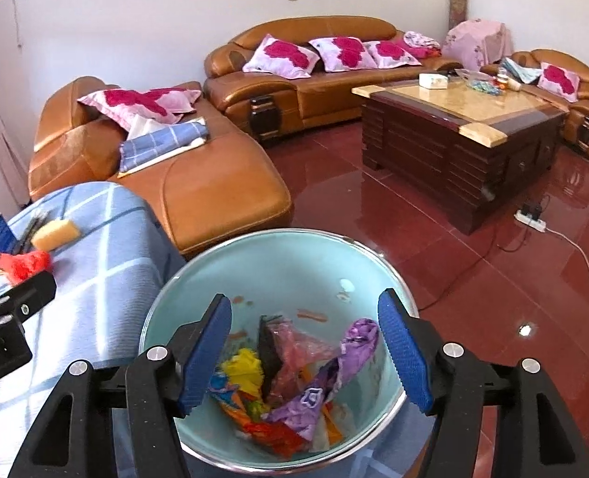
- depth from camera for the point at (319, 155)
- 67.0 in
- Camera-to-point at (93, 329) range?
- 7.7 in
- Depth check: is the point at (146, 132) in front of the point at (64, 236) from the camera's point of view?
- no
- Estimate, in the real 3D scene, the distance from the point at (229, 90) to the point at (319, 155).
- 27.4 in
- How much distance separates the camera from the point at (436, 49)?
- 82.1 in
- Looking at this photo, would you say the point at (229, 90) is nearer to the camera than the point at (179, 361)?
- no
